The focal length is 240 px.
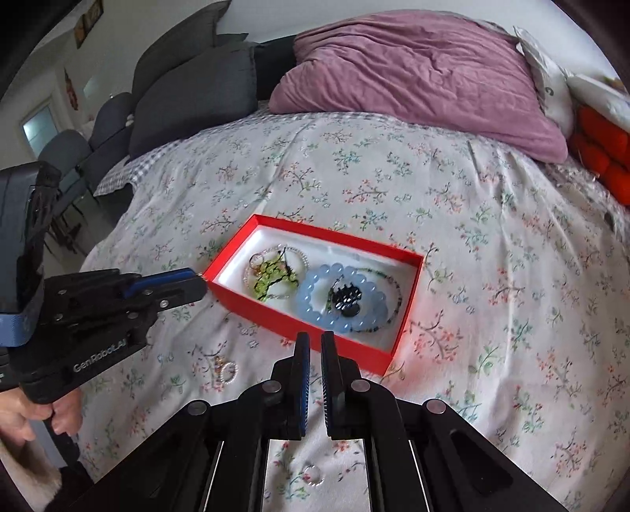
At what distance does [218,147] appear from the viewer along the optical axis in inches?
18.28

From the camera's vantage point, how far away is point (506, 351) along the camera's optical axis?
0.17 m

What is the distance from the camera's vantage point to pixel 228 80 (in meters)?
0.57

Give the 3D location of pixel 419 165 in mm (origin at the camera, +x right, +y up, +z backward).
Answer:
(157, 170, -316)

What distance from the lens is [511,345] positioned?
173 mm

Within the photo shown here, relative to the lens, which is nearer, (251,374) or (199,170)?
(251,374)

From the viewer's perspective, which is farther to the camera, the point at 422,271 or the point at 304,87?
the point at 304,87

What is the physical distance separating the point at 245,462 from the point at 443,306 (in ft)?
0.73

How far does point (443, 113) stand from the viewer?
0.40 meters

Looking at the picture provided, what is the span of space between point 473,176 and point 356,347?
315mm

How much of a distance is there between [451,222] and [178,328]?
350 mm

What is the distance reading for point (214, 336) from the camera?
0.751 ft

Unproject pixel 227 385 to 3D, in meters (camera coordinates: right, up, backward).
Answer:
(-0.082, -0.100, -0.199)

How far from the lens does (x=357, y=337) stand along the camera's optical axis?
17.7 centimetres

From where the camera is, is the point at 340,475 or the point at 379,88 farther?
the point at 379,88

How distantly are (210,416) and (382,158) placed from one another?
0.38 meters

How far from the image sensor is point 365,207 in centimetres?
30.2
